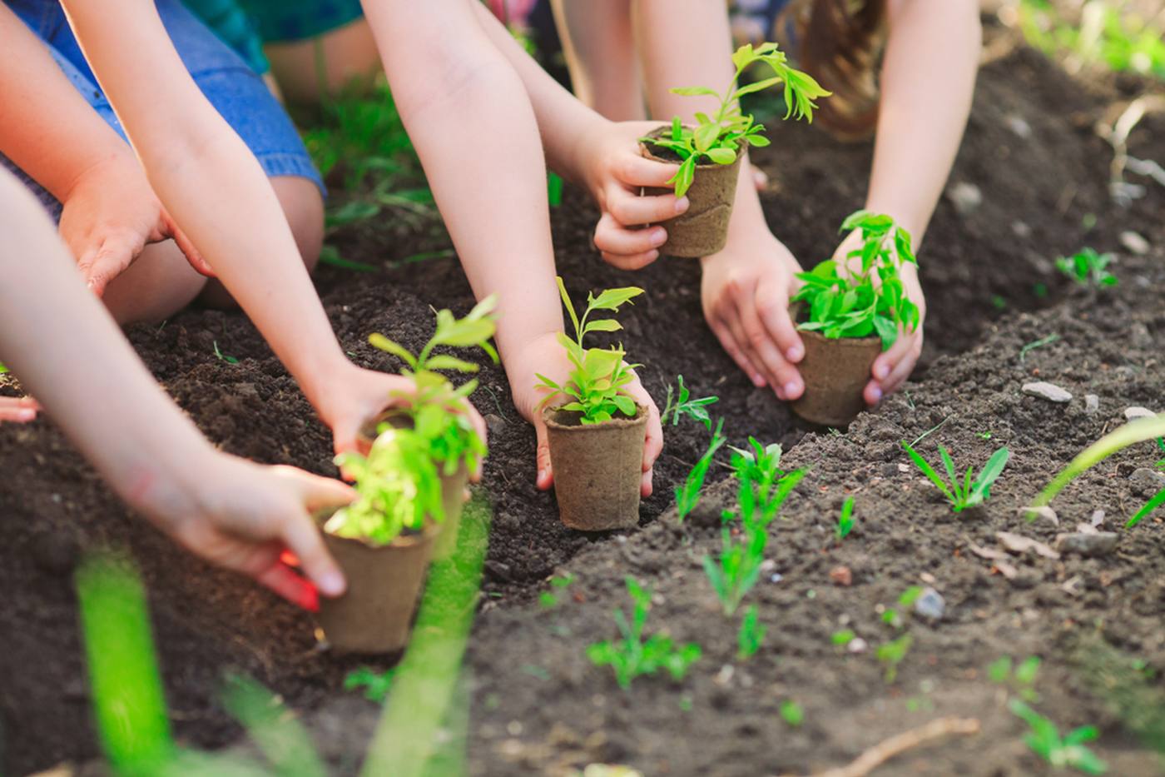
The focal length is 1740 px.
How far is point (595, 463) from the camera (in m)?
1.098
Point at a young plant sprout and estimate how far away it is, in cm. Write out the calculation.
Location: (730, 116)
Edges: (669, 181), (800, 72)
Apparent span = sqrt((800 - 669)^2 + (181 - 72)^2) = 170 px
True span: about 11.3 cm
Distance from the camera = focal length * true span / apparent span = 1740 * 11.3 / 170 = 115.7 cm
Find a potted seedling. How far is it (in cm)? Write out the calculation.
Location: (440, 406)
Edges: (436, 555), (445, 311)
Apparent span = sqrt((445 - 436)^2 + (555 - 311)^2) = 244 px
True span: about 13.4 cm
Distance from the camera = focal length * true span / apparent span = 1740 * 13.4 / 244 = 95.6 cm
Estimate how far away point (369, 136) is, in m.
1.714
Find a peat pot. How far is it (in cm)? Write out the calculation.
Location: (446, 483)
Edges: (378, 416), (459, 529)
Apparent span = sqrt((459 - 378)^2 + (529 - 416)^2) = 139 px
True span: about 7.8 cm
Distance from the camera = focal length * true span / apparent span = 1740 * 7.8 / 139 = 97.6 cm
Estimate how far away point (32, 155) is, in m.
1.283
